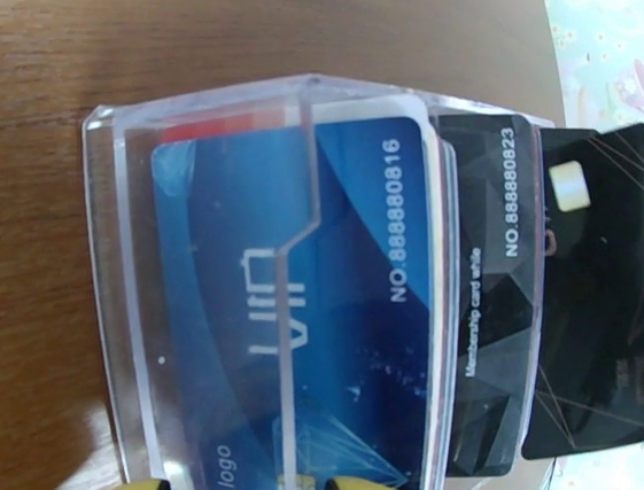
Operator: which one closer to camera, the spot at pixel (387, 349) or the black card at (603, 293)?
Robot: the spot at pixel (387, 349)
Operator: Determine whether the spot at pixel (589, 48) is located at a distance greater than 0.3m from the camera.
Robot: yes
Operator: Compute the depth of the spot at pixel (255, 458) in camera coordinates. A rough figure will do.
Robot: about 0.08m
Operator: what depth is the spot at pixel (408, 79) at
A rough figure will do.
Robot: about 0.18m
Operator: The spot at pixel (349, 396) or the spot at pixel (576, 26): which one is nearer the camera?
Robot: the spot at pixel (349, 396)
Operator: Camera distance of the spot at pixel (571, 185)? A rough figure will do.
Robot: about 0.11m
Operator: how far is it the spot at pixel (408, 79) to the black card at (603, 293)
A rough figure will do.
Robot: about 0.11m
